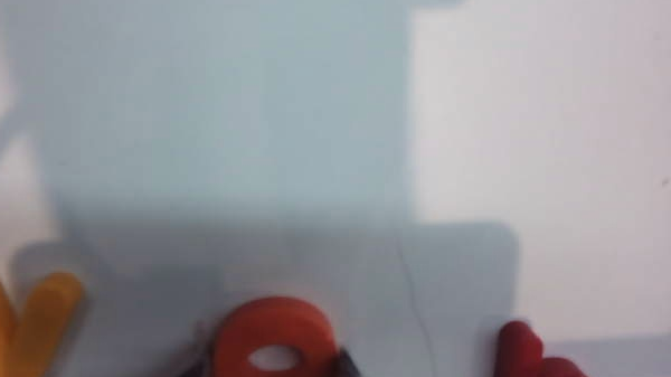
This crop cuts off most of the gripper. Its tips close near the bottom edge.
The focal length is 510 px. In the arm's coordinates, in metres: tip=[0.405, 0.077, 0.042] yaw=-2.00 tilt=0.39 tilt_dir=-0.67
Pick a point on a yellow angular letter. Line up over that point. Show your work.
Yellow angular letter: at (11, 328)
Where the gripper would land: (272, 355)
Error right in the image ~ -0.047 m
Error up in the image ~ 0.007 m
Image right, in the arm's axes = (cos(yaw), sin(yaw)) = (cos(-2.00), sin(-2.00)) = (-0.416, -0.909)
Image up, in the arm's axes = (-sin(yaw), cos(yaw)) = (0.909, -0.416)
Move = error right * image right + error up * image up = -0.047 * (-0.416, -0.909) + 0.007 * (0.909, -0.416) = (0.026, 0.040) m
Target = tip + move = (0.405, 0.077) + (0.026, 0.040) = (0.431, 0.117) m
Length of the move = sqrt(0.026**2 + 0.040**2) = 0.048 m
Lined up before the move (within 0.02 m)? 0.048 >= 0.02, so no
